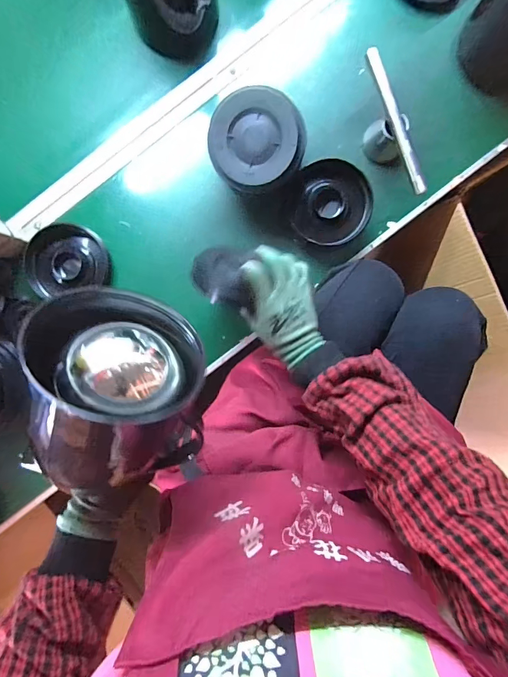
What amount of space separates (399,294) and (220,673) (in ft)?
1.576

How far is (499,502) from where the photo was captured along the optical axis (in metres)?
0.309

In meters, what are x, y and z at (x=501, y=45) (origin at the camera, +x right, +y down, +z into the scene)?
(0.343, -0.406, 0.506)

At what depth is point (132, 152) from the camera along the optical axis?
1.820 ft

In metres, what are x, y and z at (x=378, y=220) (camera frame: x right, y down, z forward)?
(0.195, -0.185, 0.574)

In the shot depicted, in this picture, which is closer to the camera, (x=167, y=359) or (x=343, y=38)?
(x=167, y=359)

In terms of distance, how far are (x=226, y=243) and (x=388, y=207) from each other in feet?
0.850

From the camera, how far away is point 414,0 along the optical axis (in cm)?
55.2

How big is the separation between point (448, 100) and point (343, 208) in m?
0.244

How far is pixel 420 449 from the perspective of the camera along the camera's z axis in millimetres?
344

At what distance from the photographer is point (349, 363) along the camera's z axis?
398 mm

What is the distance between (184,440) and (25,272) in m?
0.378

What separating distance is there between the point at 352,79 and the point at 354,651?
0.677 m

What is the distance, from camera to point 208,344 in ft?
1.914

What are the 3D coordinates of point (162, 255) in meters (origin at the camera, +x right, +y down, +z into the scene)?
(-0.146, -0.133, 0.588)

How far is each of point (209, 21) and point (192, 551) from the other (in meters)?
0.665

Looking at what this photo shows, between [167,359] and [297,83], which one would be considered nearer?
[167,359]

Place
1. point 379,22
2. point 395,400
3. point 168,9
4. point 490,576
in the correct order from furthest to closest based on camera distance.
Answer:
point 379,22
point 168,9
point 395,400
point 490,576

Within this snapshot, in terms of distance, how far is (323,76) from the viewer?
0.560 metres

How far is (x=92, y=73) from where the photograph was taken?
1.876 ft

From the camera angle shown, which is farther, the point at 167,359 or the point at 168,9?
the point at 168,9

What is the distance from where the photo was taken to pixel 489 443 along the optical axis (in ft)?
2.328

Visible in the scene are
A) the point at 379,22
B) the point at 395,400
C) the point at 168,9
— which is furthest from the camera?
the point at 379,22
